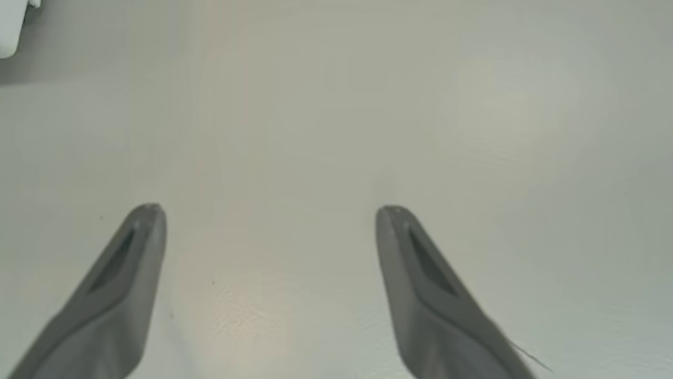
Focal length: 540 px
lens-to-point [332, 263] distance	0.272 meters.
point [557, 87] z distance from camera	0.318 meters.
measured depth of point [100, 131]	0.296 meters.
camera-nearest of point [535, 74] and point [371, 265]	Point [371, 265].
